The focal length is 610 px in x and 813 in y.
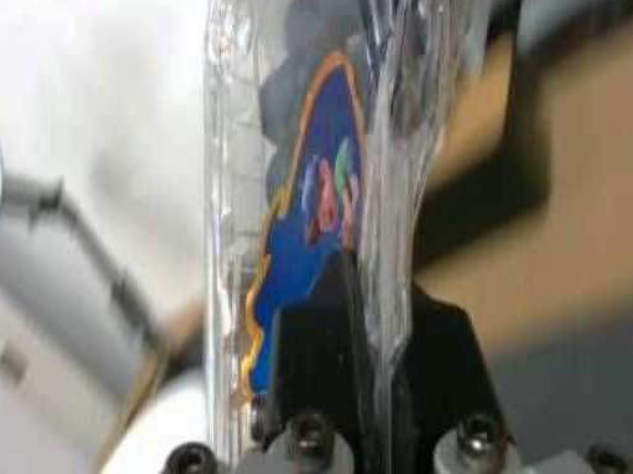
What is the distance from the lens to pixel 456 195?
523mm

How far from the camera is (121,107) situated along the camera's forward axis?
80.5 centimetres

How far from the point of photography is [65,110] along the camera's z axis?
2.753ft

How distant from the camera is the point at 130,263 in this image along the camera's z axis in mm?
957

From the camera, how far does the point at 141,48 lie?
751 millimetres

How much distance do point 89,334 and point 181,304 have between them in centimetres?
22.4

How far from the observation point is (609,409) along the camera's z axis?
15.42 inches

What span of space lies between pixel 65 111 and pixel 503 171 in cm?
61.0

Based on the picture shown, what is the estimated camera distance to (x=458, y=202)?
52.2 cm

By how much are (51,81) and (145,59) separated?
162 millimetres

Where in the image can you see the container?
(332,90)

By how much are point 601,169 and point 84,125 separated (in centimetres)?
65.3

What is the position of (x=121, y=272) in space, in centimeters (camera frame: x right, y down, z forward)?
(-31.4, 4.4, 96.8)

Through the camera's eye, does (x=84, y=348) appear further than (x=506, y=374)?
Yes

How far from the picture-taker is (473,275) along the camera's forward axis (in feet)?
1.846

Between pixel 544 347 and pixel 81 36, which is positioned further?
pixel 81 36

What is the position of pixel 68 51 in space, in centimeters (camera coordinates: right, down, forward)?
(-32.5, -18.0, 79.0)
